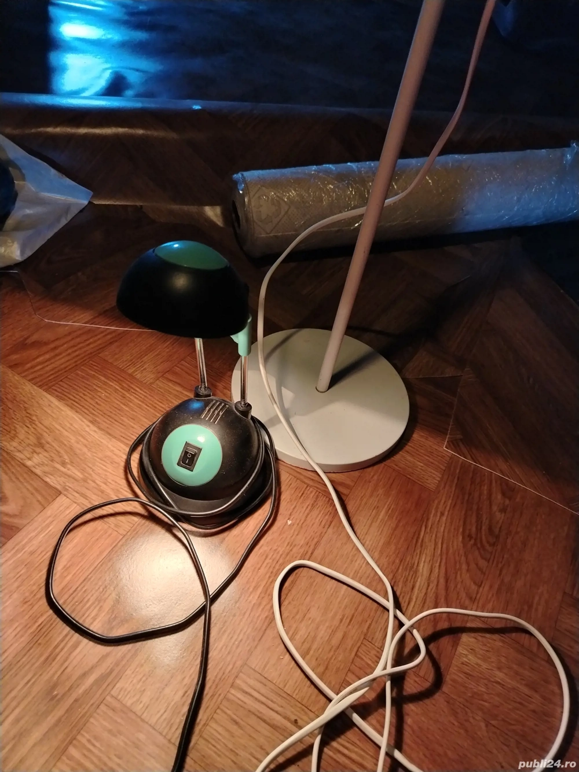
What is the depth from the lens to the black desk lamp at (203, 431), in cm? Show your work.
Opposite edges: (184, 240), (203, 530)
Actual size across the view ≈ 24.0 cm
Size in the image = √((203 − 184)² + (530 − 240)²) = 291 px
Focal length ≈ 540 px
Depth = focal length × actual size ÷ size in the image = 540 × 24.0 ÷ 291 = 44.5 cm
